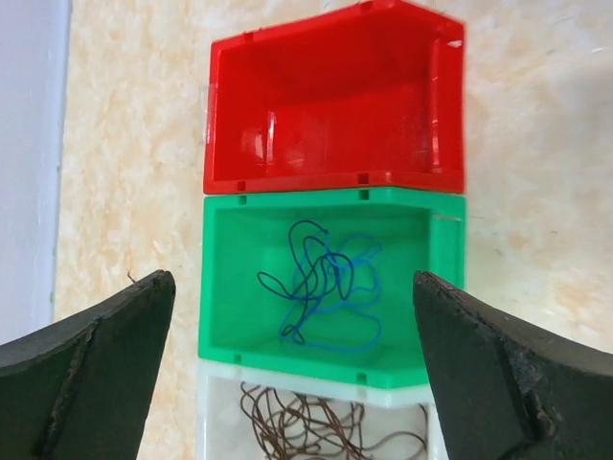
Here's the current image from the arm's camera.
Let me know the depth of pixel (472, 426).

About 101 millimetres

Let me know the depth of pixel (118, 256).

About 448 millimetres

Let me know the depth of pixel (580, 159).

About 281 millimetres

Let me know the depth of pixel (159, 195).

About 429 millimetres

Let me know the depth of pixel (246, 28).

About 396 millimetres

